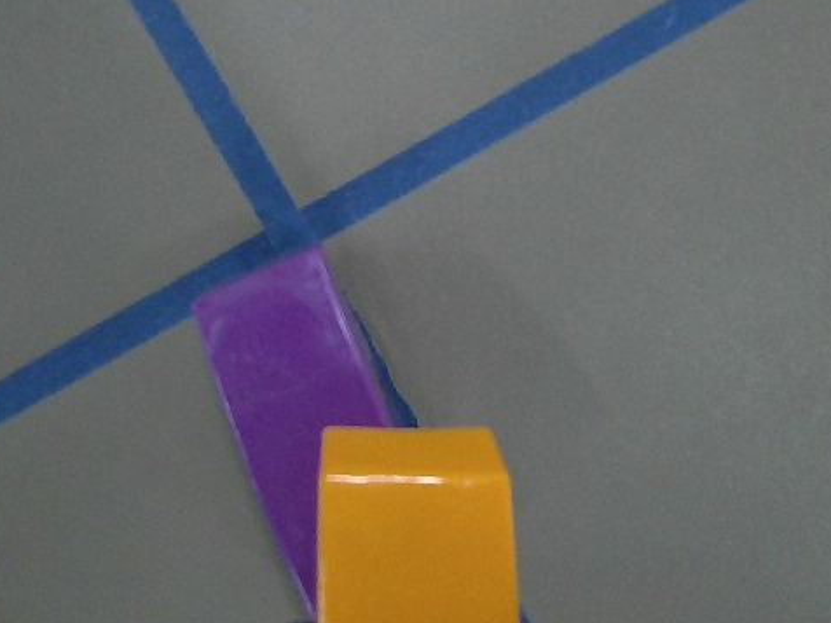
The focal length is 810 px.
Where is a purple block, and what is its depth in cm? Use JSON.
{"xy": [280, 332], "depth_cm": 17.5}
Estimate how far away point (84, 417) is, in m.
0.21
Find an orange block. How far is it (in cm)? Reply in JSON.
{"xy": [416, 533], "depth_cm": 12.6}
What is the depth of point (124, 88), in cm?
20.6
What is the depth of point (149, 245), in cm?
20.7
